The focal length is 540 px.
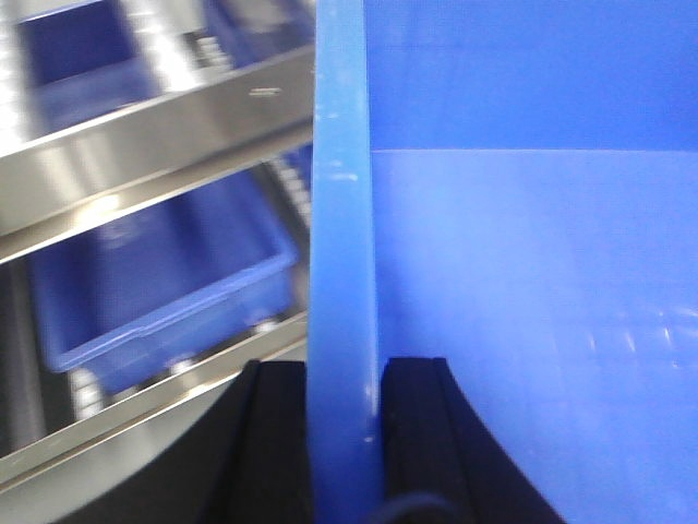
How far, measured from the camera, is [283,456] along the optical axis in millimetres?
84

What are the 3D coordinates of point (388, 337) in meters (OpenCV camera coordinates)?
(0.028, 0.053, 0.293)

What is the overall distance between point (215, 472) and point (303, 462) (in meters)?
0.016

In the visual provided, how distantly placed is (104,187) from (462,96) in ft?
0.995

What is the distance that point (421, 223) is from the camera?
1.028ft

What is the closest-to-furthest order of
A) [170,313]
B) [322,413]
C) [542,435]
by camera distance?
[322,413], [542,435], [170,313]

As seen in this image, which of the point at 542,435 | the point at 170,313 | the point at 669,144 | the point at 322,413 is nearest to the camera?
the point at 322,413

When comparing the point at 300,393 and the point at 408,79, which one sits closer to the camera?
the point at 300,393

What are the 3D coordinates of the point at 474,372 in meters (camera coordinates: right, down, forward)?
(0.071, 0.068, 0.276)

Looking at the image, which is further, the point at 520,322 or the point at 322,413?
the point at 520,322

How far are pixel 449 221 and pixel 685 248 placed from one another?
0.494 feet

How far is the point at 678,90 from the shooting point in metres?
0.306

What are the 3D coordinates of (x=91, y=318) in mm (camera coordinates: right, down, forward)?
(-387, 123, 852)

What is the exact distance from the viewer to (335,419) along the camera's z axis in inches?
3.96

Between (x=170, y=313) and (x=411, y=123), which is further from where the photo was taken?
(x=170, y=313)

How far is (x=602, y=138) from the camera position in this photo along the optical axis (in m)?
0.313

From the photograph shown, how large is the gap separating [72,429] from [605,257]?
2.665 feet

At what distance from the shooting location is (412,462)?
0.081 m

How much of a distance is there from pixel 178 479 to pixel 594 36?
0.280 metres

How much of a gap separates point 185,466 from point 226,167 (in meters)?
0.447

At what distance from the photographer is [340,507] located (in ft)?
0.313

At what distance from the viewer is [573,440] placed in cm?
26.1

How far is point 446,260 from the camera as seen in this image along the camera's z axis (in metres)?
0.304
